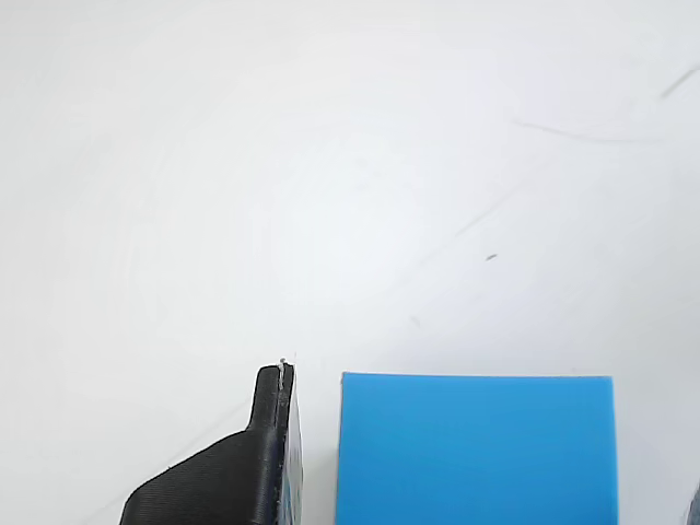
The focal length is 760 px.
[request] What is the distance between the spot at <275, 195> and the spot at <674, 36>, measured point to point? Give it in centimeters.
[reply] About 14.2 cm, straight-line.
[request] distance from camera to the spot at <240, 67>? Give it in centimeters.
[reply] Estimated at 20.7 cm.
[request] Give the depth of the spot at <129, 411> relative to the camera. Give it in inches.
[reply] It's about 6.2 in away.
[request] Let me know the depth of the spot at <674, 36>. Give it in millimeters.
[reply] Somewhere near 220 mm.
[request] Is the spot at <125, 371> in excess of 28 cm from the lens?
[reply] No.
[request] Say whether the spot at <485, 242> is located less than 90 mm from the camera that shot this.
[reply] No.
